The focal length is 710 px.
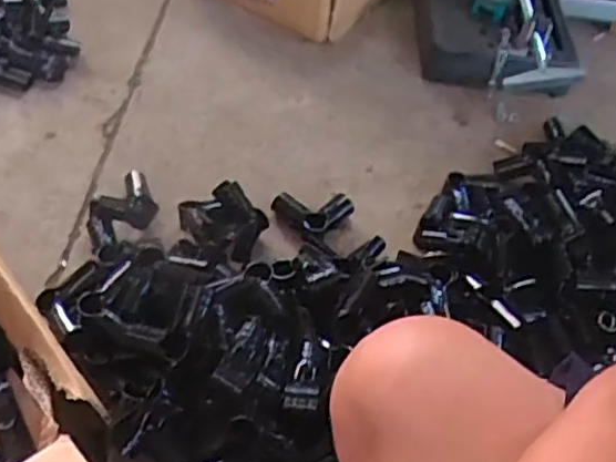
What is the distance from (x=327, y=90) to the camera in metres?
1.216

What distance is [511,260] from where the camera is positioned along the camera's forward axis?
90.8 cm

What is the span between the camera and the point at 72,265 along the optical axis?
35.13 inches

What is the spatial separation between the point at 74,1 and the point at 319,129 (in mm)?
637

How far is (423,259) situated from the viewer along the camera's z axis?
91.5 cm

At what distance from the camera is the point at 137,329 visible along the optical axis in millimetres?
761

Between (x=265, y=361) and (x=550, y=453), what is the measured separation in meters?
0.400

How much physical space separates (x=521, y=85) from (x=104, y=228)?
67.1 centimetres

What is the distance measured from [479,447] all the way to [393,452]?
0.169 feet

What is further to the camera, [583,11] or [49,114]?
[583,11]

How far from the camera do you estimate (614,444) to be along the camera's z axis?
0.357 metres

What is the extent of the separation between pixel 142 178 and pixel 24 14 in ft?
1.685

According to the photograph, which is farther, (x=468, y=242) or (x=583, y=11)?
(x=583, y=11)

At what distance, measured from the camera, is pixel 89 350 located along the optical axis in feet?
2.539

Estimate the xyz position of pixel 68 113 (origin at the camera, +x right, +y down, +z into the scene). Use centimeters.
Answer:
(-38.2, -18.7, 113.2)

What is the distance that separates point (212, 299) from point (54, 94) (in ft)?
1.974

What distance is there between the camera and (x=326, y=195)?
103.4 centimetres

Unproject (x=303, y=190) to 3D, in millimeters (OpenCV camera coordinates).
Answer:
(-7, -60, 1034)

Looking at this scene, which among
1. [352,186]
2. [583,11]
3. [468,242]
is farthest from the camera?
[583,11]

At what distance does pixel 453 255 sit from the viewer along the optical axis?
3.009 ft

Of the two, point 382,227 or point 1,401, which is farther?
point 382,227

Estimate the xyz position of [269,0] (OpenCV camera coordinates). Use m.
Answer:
(-0.076, -0.456, 1.398)

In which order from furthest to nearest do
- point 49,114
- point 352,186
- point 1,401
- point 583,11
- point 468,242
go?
point 583,11 → point 49,114 → point 352,186 → point 468,242 → point 1,401
